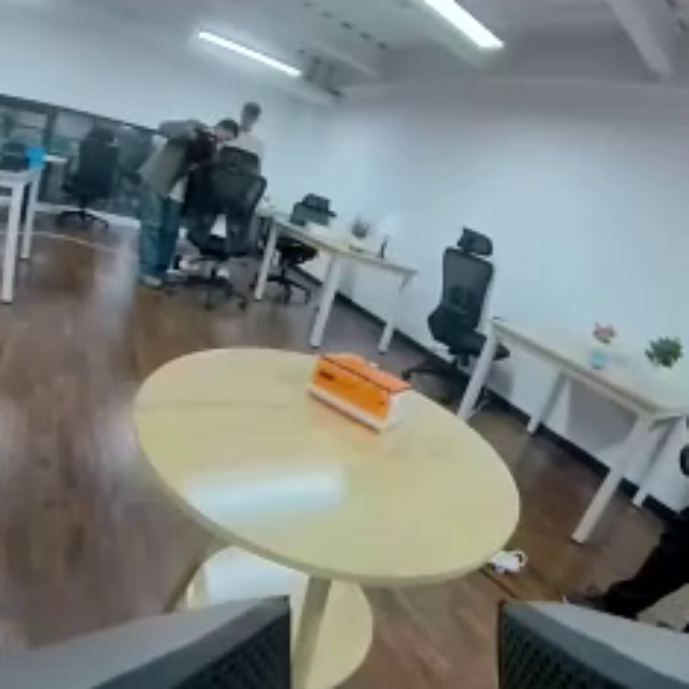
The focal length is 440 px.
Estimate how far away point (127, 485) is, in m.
1.317
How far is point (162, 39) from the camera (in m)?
4.090
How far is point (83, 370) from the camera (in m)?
1.825
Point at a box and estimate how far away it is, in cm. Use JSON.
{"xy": [356, 388], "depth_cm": 70.3}
